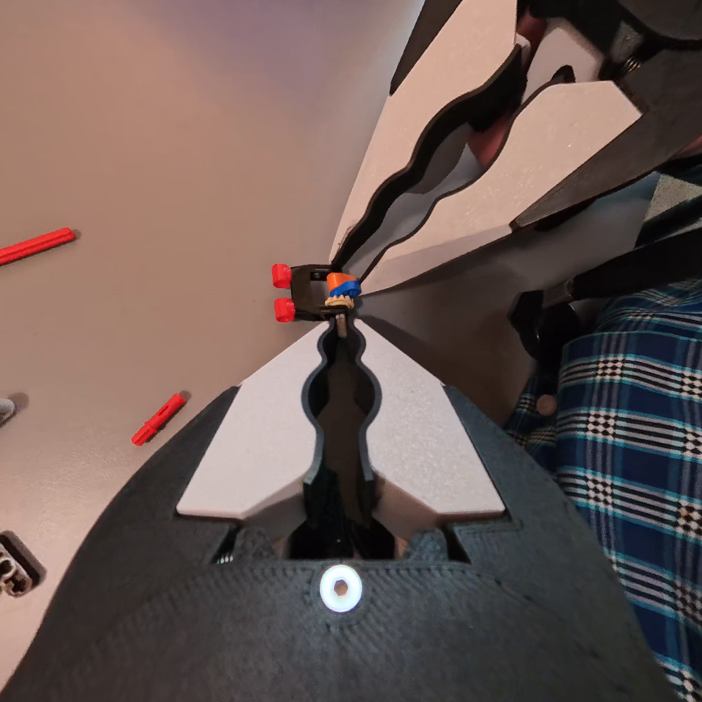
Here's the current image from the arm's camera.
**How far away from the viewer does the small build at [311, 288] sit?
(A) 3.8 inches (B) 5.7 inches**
(B) 5.7 inches

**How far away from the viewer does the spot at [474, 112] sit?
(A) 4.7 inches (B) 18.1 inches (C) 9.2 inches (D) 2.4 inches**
(A) 4.7 inches

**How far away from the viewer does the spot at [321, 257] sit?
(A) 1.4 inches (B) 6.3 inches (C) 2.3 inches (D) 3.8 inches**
(B) 6.3 inches

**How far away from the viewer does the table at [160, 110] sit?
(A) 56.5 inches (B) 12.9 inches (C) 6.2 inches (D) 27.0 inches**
(C) 6.2 inches

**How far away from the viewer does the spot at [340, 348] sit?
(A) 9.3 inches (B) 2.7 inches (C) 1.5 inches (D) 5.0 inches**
(D) 5.0 inches

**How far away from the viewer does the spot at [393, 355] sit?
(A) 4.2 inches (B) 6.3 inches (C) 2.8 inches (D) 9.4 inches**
(A) 4.2 inches

